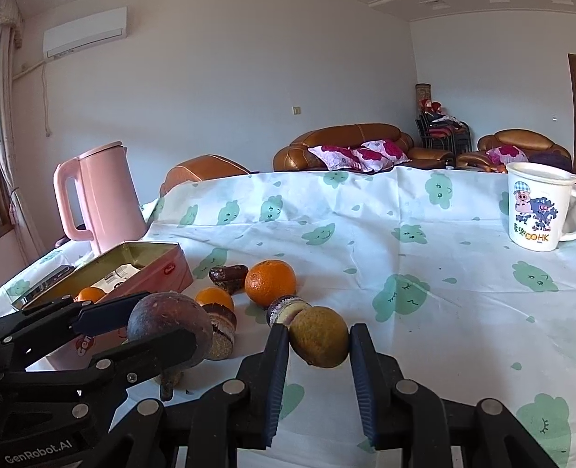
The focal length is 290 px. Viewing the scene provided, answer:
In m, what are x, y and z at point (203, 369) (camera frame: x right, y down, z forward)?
(-0.065, 0.098, 0.188)

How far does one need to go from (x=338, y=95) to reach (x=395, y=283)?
352.8 centimetres

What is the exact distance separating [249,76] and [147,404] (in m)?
3.066

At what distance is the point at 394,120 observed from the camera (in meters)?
3.815

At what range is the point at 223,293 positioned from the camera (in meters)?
0.236

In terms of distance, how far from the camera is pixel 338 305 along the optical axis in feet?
0.774

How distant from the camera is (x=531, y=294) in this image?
184 millimetres

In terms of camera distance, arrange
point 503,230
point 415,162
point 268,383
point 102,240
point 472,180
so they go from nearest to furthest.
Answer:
point 268,383 → point 503,230 → point 472,180 → point 102,240 → point 415,162

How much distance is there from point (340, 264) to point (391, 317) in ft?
0.364

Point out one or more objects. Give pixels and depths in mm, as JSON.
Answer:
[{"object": "cartoon mug", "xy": [541, 208], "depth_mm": 228}, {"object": "pink kettle", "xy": [97, 197], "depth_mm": 482}, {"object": "small yellow-brown fruit", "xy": [319, 337], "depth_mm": 108}]

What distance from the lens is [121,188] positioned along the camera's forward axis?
515 millimetres

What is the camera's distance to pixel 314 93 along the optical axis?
3.050 meters

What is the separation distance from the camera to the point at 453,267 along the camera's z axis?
0.253 m

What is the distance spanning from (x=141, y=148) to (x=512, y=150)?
155.42 inches

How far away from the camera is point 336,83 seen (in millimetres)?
3176

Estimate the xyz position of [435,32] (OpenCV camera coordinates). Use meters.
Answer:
(2.240, -3.370, 3.321)

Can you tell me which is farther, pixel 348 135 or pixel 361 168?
pixel 348 135

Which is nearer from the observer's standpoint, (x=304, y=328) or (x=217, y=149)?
(x=304, y=328)
